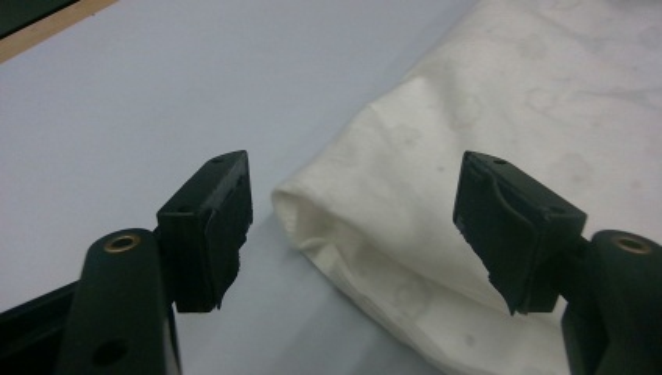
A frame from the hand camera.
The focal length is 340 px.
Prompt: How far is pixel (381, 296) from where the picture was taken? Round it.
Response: 0.13m

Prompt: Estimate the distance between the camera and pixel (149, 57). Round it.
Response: 0.25m

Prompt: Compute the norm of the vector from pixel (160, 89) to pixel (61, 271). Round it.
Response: 0.12m

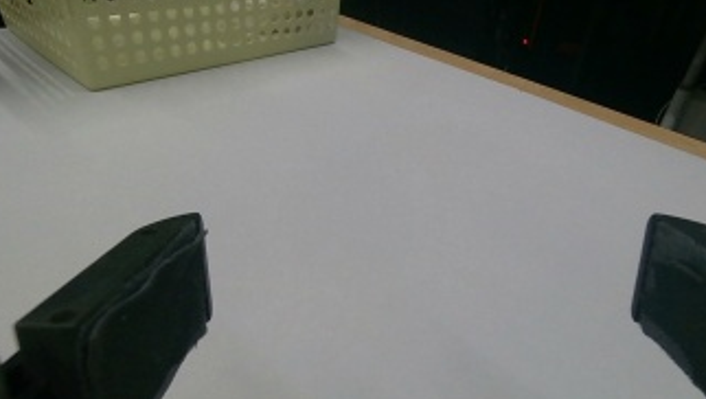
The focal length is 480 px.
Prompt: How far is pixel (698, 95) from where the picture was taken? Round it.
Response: 1.42m

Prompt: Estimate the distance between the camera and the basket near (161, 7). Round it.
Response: 0.39m

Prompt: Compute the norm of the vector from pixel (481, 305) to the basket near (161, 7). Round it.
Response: 0.34m

